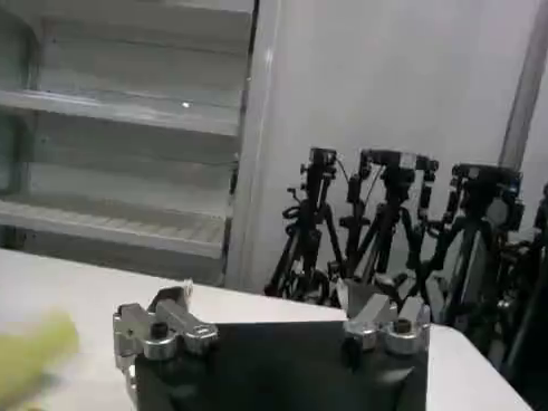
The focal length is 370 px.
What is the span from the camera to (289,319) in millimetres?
535

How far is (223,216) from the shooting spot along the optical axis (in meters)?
1.445

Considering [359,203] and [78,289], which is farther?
[359,203]

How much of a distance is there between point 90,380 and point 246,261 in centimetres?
124.0

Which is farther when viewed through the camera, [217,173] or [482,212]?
[217,173]

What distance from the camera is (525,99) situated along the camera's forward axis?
1544 mm

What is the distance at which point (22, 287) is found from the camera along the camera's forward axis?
512 mm

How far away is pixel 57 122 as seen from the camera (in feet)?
4.691

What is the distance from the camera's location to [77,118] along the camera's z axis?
1.427 metres

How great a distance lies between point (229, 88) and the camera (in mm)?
1427

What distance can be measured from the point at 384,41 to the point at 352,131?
0.379 metres

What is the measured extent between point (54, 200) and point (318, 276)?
1.018m

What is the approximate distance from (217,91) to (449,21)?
0.981 metres

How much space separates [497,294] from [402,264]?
0.342 metres

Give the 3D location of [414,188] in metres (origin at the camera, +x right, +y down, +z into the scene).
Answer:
(0.532, -0.065, 1.424)

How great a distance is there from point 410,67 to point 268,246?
943 millimetres

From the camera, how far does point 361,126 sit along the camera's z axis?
1572 mm

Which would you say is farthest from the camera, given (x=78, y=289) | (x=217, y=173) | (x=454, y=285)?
(x=217, y=173)

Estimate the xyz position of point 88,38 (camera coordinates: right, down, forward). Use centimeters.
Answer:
(-72.1, -64.7, 141.0)

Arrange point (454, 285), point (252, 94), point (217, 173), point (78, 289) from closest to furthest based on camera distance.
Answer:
point (78, 289)
point (252, 94)
point (454, 285)
point (217, 173)

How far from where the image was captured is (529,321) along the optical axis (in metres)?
1.119

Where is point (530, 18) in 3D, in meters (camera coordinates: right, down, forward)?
(1.026, -0.747, 1.520)

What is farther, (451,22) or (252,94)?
(451,22)
